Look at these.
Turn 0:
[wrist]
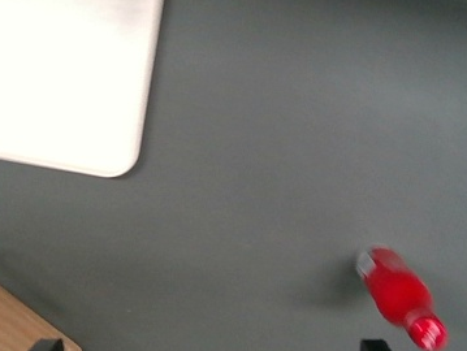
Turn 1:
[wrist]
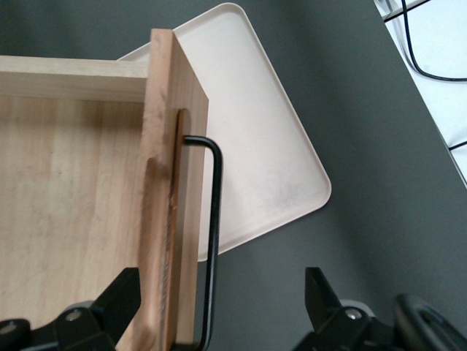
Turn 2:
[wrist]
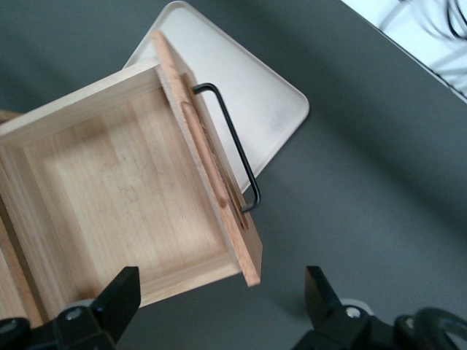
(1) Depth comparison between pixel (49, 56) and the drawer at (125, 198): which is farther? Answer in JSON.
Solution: {"estimate": "pixel (49, 56)"}
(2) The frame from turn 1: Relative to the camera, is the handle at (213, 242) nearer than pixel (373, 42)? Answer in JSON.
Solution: {"estimate": true}
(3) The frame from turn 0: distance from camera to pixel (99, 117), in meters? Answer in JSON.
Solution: {"estimate_m": 0.579}
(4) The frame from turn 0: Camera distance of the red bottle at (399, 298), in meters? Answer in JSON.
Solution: {"estimate_m": 0.456}
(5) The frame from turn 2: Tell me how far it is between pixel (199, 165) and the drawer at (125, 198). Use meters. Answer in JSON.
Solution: {"estimate_m": 0.173}
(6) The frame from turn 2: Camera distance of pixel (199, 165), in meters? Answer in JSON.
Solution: {"estimate_m": 0.315}
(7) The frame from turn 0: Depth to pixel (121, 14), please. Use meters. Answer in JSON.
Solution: {"estimate_m": 0.563}
